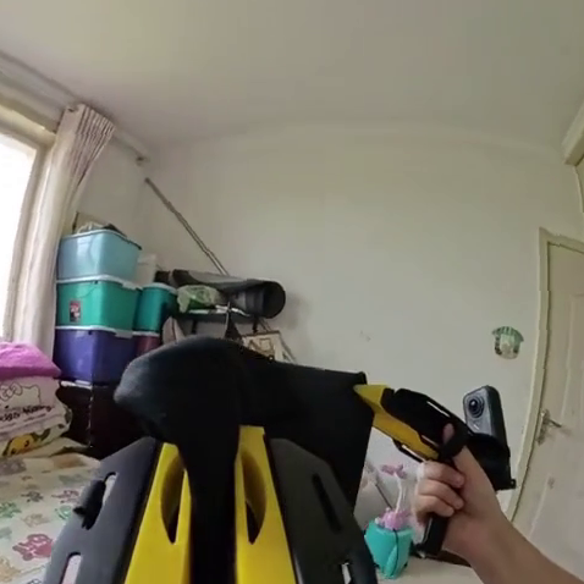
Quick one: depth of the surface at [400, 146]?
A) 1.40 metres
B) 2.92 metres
B
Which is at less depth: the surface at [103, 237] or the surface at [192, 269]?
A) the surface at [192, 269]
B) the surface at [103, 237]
B
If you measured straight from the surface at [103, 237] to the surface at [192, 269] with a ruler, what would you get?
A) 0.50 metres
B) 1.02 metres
B
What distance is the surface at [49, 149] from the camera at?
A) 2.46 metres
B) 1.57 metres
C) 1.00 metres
A
